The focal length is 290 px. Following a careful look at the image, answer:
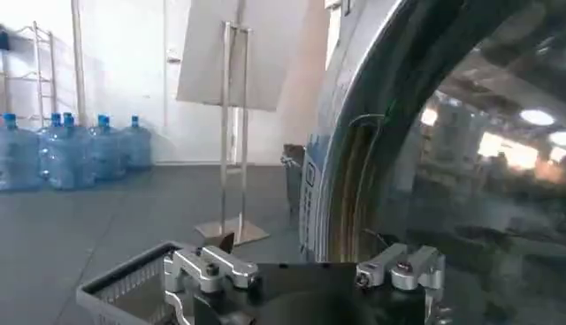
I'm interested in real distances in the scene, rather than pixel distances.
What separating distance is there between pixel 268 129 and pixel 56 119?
2187mm

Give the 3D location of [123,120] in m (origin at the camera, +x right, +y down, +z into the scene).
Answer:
(-1.873, -0.546, 3.341)

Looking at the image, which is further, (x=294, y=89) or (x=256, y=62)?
(x=294, y=89)

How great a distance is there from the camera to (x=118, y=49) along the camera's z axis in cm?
319.9

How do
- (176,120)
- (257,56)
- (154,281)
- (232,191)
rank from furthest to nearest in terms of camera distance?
(176,120), (232,191), (257,56), (154,281)

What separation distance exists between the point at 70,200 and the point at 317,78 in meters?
3.00

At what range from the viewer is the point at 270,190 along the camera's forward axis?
8.843ft

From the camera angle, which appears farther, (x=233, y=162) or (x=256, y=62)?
(x=233, y=162)

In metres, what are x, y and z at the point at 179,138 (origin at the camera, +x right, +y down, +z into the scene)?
(-1.287, -0.362, 3.535)

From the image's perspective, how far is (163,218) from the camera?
5.858 feet

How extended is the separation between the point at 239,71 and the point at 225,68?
100 millimetres

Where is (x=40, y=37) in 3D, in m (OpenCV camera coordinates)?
(-2.510, -1.331, 2.956)

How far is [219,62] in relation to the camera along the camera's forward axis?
1.38 m

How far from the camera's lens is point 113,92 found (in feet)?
10.70

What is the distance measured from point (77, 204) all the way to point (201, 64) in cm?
134.9

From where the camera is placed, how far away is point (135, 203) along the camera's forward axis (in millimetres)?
2032

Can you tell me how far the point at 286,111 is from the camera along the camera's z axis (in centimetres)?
381.1

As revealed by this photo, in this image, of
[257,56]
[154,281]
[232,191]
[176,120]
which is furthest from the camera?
[176,120]

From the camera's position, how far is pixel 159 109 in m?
3.43

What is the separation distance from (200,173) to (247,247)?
1945mm

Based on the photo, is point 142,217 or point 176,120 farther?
point 176,120

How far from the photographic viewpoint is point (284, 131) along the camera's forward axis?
12.619ft

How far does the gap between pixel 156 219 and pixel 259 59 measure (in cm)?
112.2
